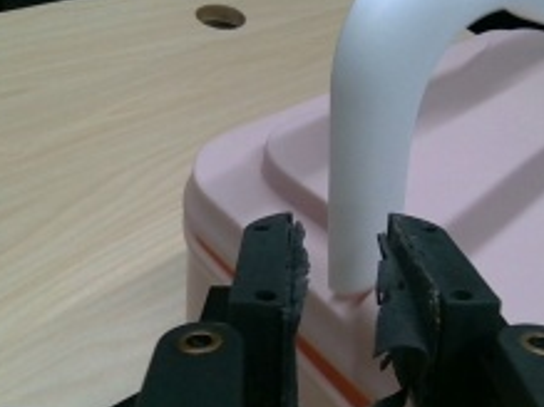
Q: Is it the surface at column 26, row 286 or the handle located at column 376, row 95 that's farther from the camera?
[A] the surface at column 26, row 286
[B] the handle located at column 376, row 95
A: [A] the surface at column 26, row 286
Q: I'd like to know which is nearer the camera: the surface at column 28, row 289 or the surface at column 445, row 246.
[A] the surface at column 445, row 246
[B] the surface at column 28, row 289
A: [A] the surface at column 445, row 246
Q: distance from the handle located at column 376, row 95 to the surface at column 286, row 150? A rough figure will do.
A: 4 in
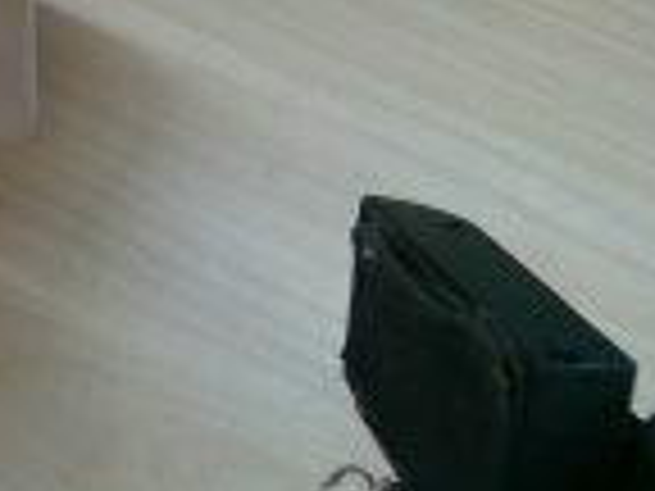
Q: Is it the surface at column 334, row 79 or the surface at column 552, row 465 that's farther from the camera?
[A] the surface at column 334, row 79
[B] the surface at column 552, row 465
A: [A] the surface at column 334, row 79
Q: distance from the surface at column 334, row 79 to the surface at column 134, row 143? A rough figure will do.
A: 2 in
